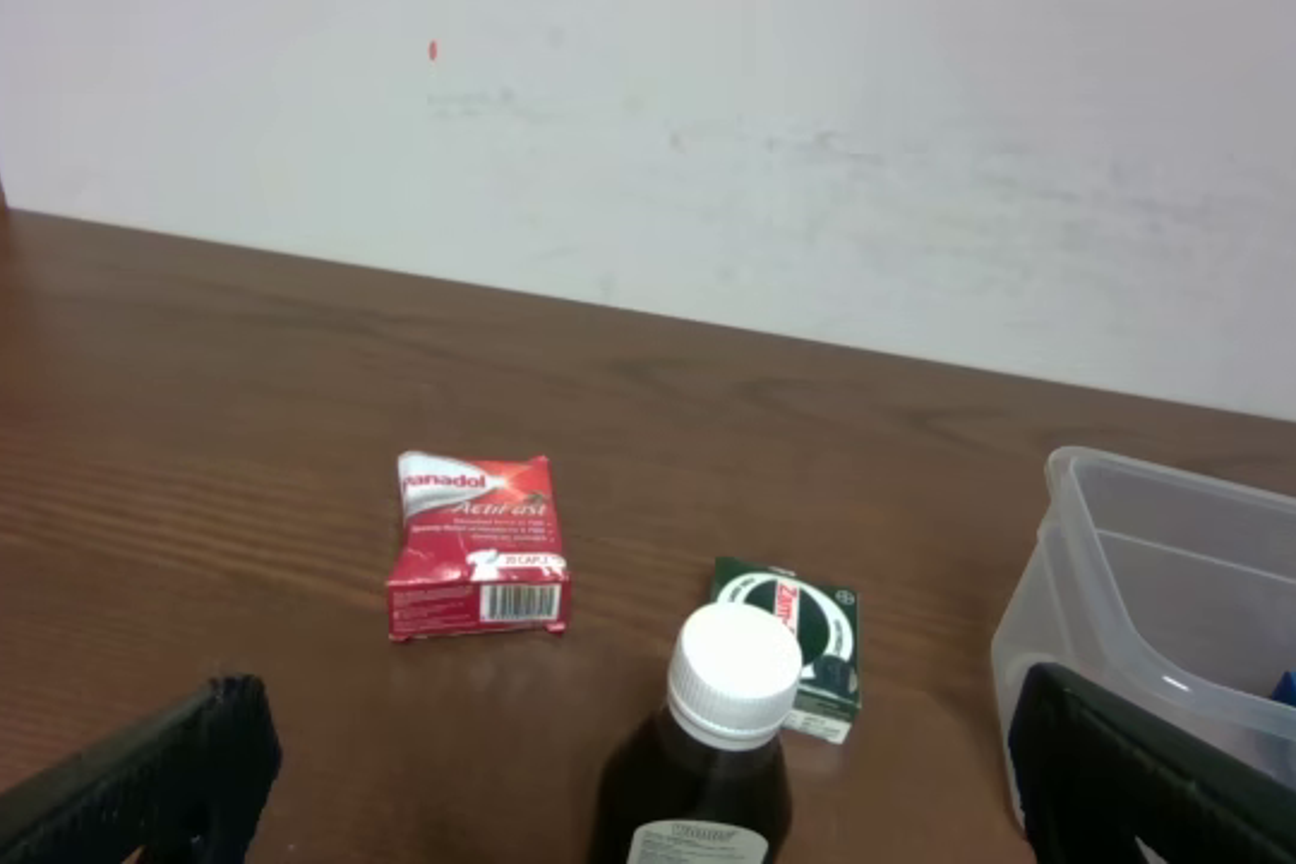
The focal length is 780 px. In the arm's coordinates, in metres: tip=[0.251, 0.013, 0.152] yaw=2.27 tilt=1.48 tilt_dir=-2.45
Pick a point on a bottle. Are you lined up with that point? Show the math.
Bottle: pixel (697, 783)
Where the gripper would land if it went straight down: below the image
Error right in the image ≈ 0.031 m
Error up in the image ≈ 0.051 m
Image right, in the arm's axes = (cos(yaw), sin(yaw)) = (cos(2.27), sin(2.27)) = (-0.644, 0.765)
Image up, in the arm's axes = (-sin(yaw), cos(yaw)) = (-0.765, -0.644)
Move = error right × image right + error up × image up = 0.031 × (-0.644, 0.765) + 0.051 × (-0.765, -0.644) = (-0.059, -0.009) m
Target = tip + move = (0.251, 0.013) + (-0.059, -0.009) = (0.192, 0.004) m
Length of the move = √((-0.059)² + (-0.009)²) = 0.060 m
Lined up (within 0.02 m)? 0.060 ≥ 0.02, so no
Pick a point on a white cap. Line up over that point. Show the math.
White cap: pixel (733, 675)
Where the gripper would land if it went straight down: below the image
Error right in the image ≈ 0.033 m
Error up in the image ≈ 0.057 m
Image right, in the arm's axes = (cos(yaw), sin(yaw)) = (cos(2.27), sin(2.27)) = (-0.644, 0.765)
Image up, in the arm's axes = (-sin(yaw), cos(yaw)) = (-0.765, -0.644)
Move = error right × image right + error up × image up = 0.033 × (-0.644, 0.765) + 0.057 × (-0.765, -0.644) = (-0.065, -0.011) m
Target = tip + move = (0.251, 0.013) + (-0.065, -0.011) = (0.186, 0.002) m
Length of the move = √((-0.065)² + (-0.011)²) = 0.066 m
Lined up already (within 0.02 m)? 0.066 ≥ 0.02, so no
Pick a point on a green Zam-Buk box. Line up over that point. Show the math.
Green Zam-Buk box: pixel (814, 608)
Where the gripper would land if it went straight down: below the image
Error right in the image ≈ 0.099 m
Error up in the image ≈ 0.170 m
Image right, in the arm's axes = (cos(yaw), sin(yaw)) = (cos(2.27), sin(2.27)) = (-0.644, 0.765)
Image up, in the arm's axes = (-sin(yaw), cos(yaw)) = (-0.765, -0.644)
Move = error right × image right + error up × image up = 0.099 × (-0.644, 0.765) + 0.170 × (-0.765, -0.644) = (-0.194, -0.034) m
Target = tip + move = (0.251, 0.013) + (-0.194, -0.034) = (0.057, -0.021) m
Length of the move = √((-0.194)² + (-0.034)²) = 0.197 m
Lined up already (within 0.02 m)? 0.197 ≥ 0.02, so no
